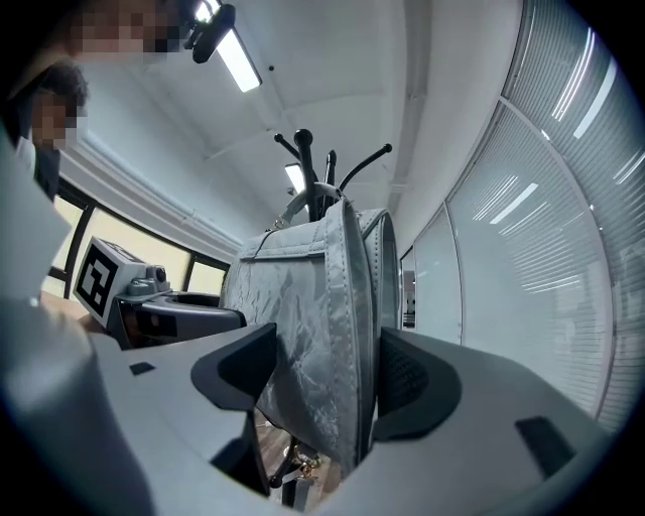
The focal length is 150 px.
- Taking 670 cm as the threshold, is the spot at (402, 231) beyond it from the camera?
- no
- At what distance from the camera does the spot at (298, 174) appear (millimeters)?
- Relative to the camera, the spot at (298, 174) sits at a depth of 1845 mm.
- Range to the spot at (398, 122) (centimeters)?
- From where the picture was taken, the spot at (398, 122) is about 146.9 cm away.
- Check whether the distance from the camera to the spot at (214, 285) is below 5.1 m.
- yes
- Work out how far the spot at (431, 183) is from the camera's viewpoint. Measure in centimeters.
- The spot at (431, 183) appears at a camera distance of 159.2 cm.
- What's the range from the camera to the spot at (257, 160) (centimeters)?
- The spot at (257, 160) appears at a camera distance of 218.7 cm.
